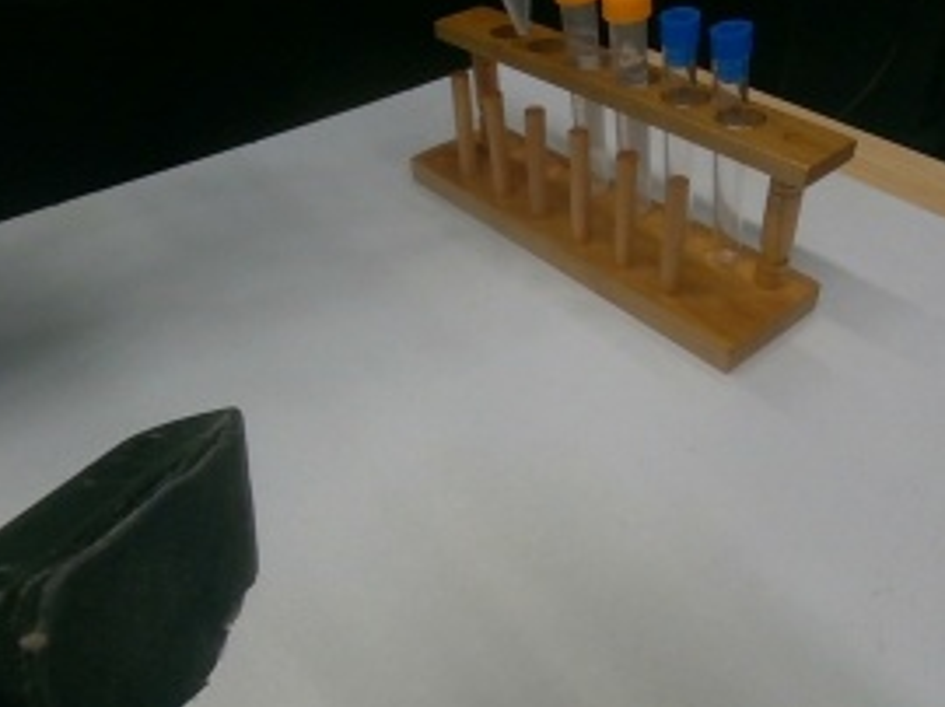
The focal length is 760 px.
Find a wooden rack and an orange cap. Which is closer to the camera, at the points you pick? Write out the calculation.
Wooden rack: at (635, 250), depth ≈ 37.5 cm
Orange cap: at (621, 15), depth ≈ 32.3 cm
Depths: 32.3 < 37.5
Closer: orange cap
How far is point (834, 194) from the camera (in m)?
0.435
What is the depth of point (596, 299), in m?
0.372
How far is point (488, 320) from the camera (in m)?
0.363
